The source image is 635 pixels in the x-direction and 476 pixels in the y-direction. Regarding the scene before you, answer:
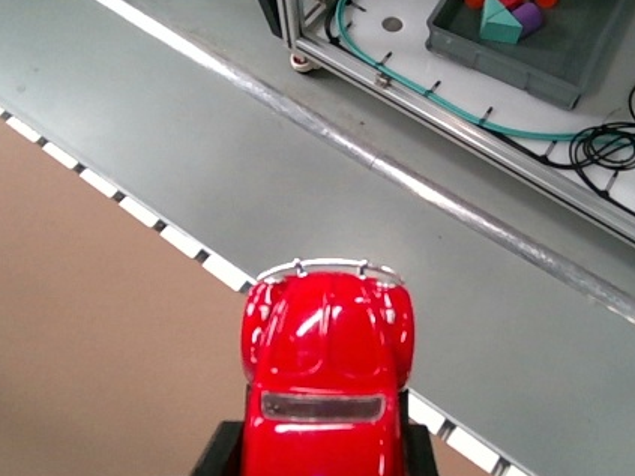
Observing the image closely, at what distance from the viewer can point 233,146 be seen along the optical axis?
51.96 inches

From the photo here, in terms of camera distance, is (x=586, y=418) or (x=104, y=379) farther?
(x=586, y=418)

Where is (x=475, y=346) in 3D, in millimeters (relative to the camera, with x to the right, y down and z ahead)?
(308, 211, 1110)

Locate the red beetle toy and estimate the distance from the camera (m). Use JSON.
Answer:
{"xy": [326, 446], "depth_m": 0.129}

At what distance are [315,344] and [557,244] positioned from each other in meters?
1.152

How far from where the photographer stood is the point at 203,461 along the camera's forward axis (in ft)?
0.450

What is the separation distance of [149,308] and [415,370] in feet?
2.603

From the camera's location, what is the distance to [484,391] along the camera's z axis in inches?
42.33

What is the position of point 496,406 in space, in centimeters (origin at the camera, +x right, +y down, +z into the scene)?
(33.6, 31.7, 106.4)

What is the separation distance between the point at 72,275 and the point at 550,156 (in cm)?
99.6

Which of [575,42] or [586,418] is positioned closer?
[586,418]

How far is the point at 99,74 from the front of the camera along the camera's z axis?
1.417 meters

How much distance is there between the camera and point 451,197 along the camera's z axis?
48.70 inches

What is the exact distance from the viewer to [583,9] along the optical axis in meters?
1.280

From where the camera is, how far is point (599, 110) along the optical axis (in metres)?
1.190

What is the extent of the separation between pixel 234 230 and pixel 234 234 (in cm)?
1.1

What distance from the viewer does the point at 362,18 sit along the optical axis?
4.271 ft
